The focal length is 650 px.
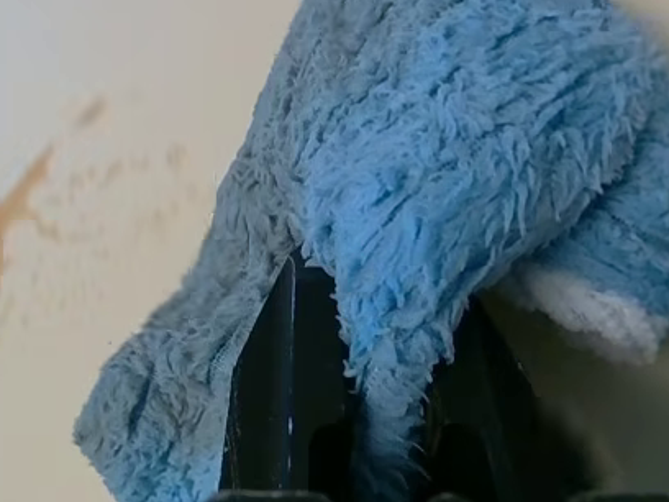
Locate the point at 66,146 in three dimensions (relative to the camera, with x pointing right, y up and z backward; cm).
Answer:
(-10.1, 3.9, -23.7)

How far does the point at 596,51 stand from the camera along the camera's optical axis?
3.62 inches

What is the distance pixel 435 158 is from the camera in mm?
87

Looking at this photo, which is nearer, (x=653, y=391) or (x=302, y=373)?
(x=302, y=373)

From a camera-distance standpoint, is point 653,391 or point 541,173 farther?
point 653,391

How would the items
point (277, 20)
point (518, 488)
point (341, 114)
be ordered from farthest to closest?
point (277, 20) > point (341, 114) > point (518, 488)

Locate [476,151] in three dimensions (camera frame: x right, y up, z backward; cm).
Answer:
(1.9, 1.3, -8.7)

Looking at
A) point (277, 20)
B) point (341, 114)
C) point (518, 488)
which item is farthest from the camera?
point (277, 20)

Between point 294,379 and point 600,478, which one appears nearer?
point 294,379

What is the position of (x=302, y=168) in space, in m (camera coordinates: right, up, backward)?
(-0.005, 0.014, -0.105)

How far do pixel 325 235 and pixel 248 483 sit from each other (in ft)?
0.119

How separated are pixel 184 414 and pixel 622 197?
0.080 meters

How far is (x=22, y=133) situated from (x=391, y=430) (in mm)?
228

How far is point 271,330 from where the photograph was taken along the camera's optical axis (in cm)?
9.3

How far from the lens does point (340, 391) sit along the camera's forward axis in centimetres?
8.2

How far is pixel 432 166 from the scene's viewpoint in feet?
0.286

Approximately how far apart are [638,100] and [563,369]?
0.060 metres

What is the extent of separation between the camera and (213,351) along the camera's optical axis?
116 millimetres

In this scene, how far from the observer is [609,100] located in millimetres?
91

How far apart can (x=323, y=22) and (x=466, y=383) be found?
0.067m

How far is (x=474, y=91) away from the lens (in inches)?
3.54

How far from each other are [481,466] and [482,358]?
16 millimetres

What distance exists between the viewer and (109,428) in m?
0.120
